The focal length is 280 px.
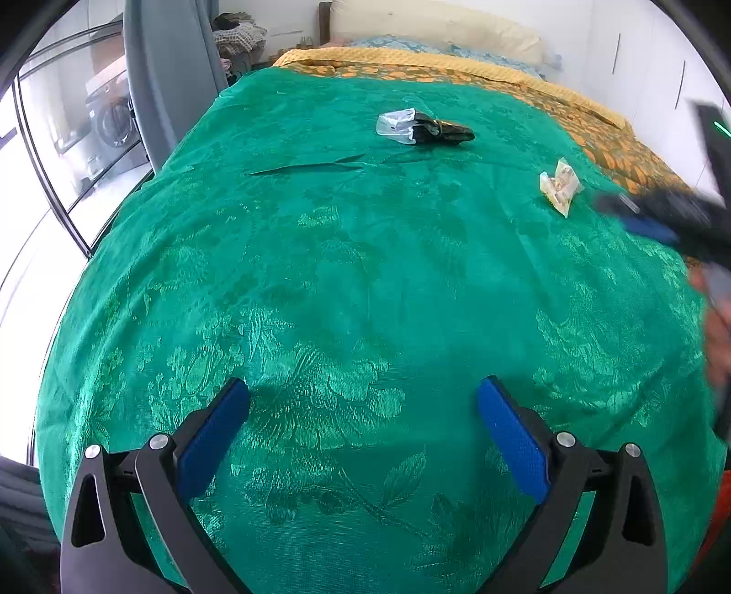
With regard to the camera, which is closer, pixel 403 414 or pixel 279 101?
pixel 403 414

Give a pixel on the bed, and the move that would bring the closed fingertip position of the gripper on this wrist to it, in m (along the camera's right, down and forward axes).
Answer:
(320, 256), offset (-0.025, -0.062, 0.022)

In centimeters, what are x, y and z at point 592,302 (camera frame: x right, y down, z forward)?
(14.8, -0.3, 13.8)

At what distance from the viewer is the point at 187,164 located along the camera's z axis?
9.18 inches

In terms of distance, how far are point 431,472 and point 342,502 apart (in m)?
0.035

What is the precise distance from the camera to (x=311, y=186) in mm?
195

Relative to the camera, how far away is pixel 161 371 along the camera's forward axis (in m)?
0.110

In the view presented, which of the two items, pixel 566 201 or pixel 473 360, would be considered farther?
pixel 566 201

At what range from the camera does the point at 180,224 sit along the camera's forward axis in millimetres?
171

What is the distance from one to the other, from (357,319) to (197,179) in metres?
0.213

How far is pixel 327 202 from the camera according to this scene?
0.601ft

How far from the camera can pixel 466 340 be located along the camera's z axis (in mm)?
124

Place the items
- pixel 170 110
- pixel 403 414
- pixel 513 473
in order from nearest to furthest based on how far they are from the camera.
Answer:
1. pixel 513 473
2. pixel 403 414
3. pixel 170 110

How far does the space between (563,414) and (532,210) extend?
0.166 metres

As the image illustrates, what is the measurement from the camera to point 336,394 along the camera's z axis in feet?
0.358

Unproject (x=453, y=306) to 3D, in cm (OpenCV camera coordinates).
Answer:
(4.4, 0.0, 13.5)

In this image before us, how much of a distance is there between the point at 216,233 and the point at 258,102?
339mm

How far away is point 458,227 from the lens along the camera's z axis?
171 mm
